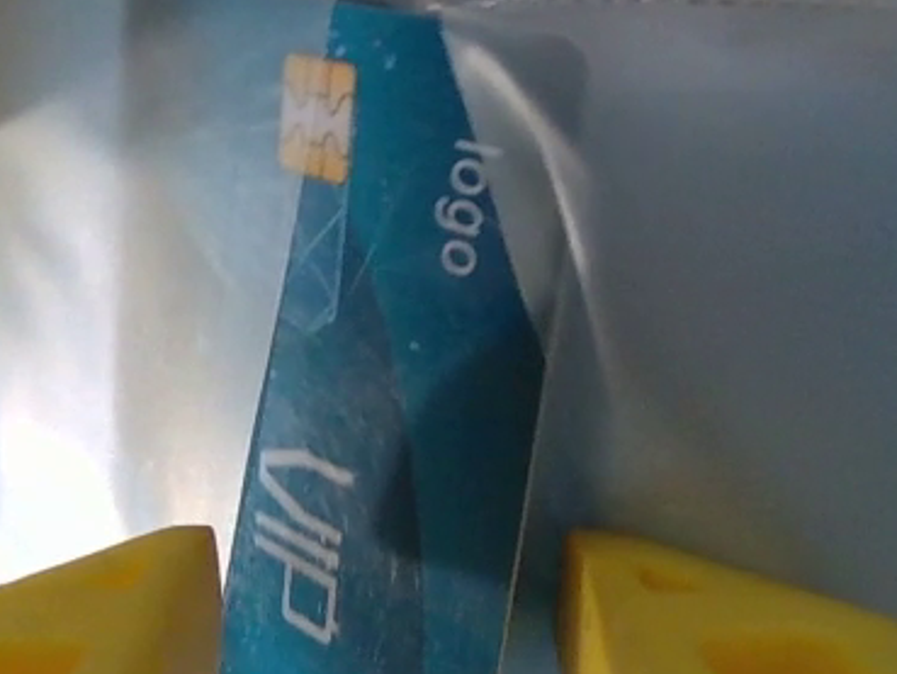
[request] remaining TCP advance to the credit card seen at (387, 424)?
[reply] ~0.006 m
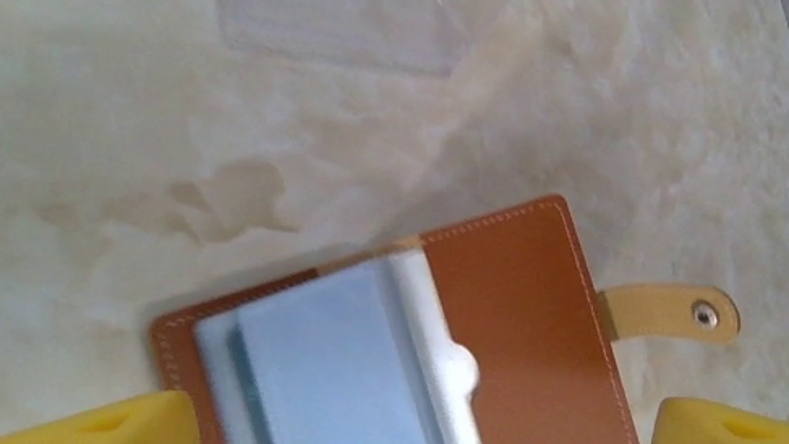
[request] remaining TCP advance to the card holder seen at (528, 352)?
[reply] ~0.116 m
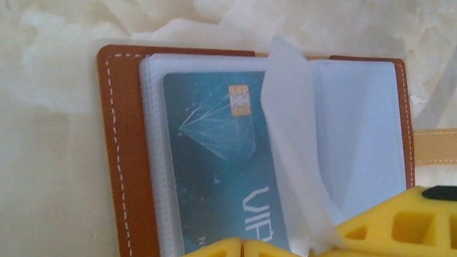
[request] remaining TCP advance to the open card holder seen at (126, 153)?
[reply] ~0.018 m
